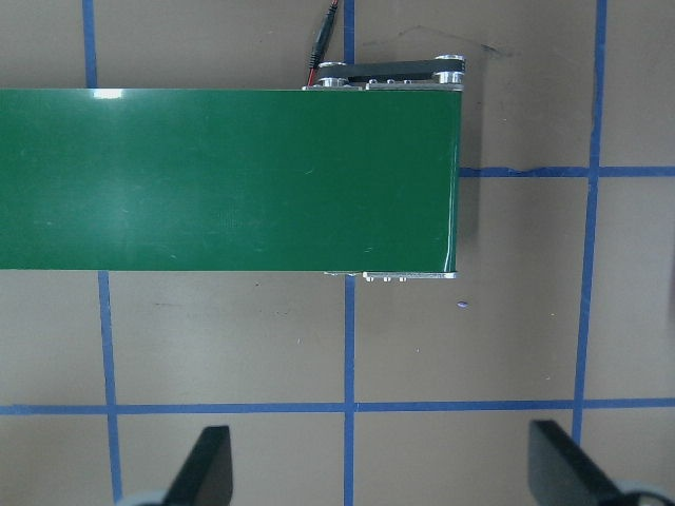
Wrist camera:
(1) Compare the depth of point (625, 361) and point (404, 109). Which is farther?
Solution: Point (625, 361)
(2) Looking at this photo, what's the depth of point (350, 24)?
Solution: 0.454 metres
(3) Work out how far point (232, 409) is from the camera's viewpoint.
Solution: 0.503 metres
(4) Report the depth value at point (324, 455).
Solution: 0.511 metres
(5) Based on this photo, what's the distance between point (404, 109) and point (324, 455)?
Solution: 0.356 metres
(6) How far from the camera would you say point (338, 288) is?
Solution: 0.487 metres
